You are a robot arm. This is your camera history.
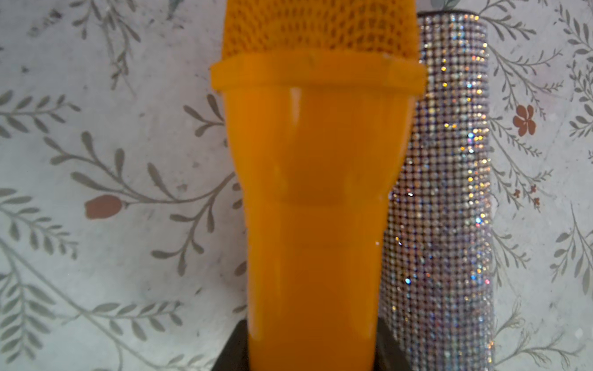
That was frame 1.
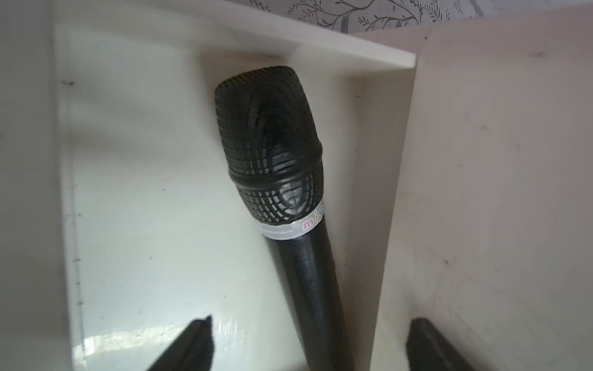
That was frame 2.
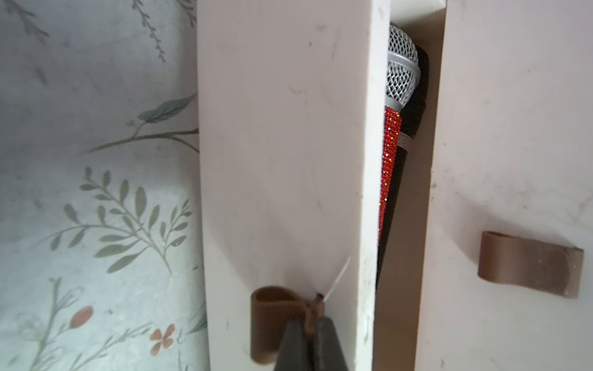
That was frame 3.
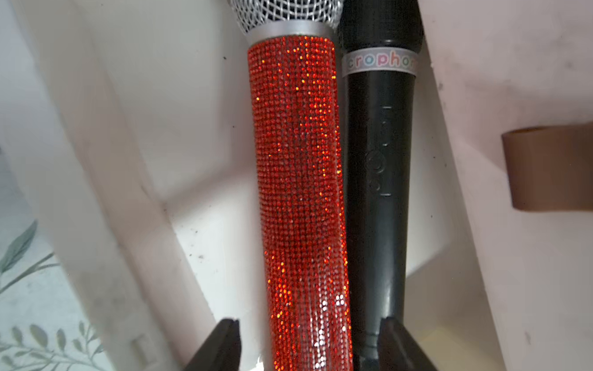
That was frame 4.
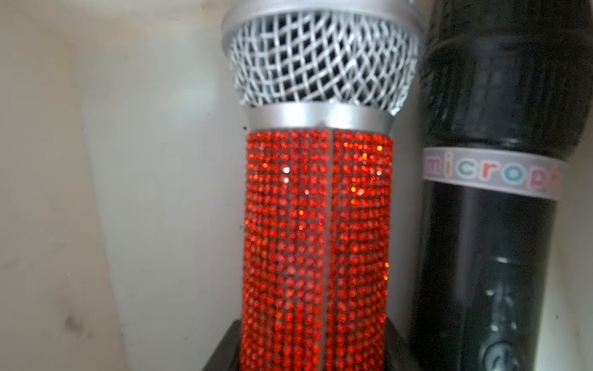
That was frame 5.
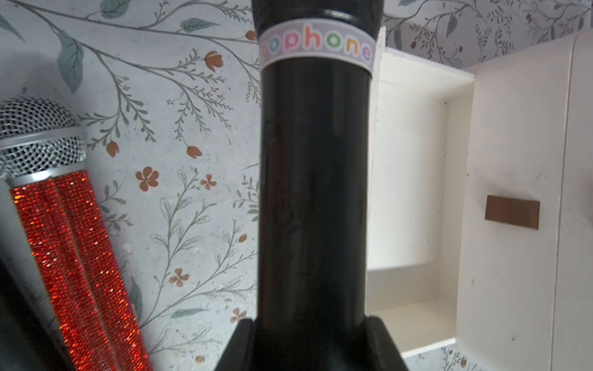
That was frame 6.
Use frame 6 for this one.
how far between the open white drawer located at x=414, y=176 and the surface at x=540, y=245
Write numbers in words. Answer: Thirteen centimetres.
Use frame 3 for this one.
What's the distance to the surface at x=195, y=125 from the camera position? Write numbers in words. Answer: Fourteen centimetres.
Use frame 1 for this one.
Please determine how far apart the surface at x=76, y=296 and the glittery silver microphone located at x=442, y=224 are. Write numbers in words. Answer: Twelve centimetres.
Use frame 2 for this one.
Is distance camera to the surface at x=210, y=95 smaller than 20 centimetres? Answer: Yes.
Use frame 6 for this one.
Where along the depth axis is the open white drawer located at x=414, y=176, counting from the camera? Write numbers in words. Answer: Thirty-three centimetres.
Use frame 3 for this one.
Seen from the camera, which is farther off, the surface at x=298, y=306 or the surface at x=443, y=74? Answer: The surface at x=443, y=74.
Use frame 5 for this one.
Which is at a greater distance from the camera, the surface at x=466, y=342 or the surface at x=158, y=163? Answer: The surface at x=158, y=163.
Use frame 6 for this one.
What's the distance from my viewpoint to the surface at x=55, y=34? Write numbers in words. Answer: Twenty-one centimetres.
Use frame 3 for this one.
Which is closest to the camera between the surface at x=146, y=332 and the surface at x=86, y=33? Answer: The surface at x=86, y=33.
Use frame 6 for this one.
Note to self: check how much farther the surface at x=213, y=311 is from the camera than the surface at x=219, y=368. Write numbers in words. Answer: Nineteen centimetres.
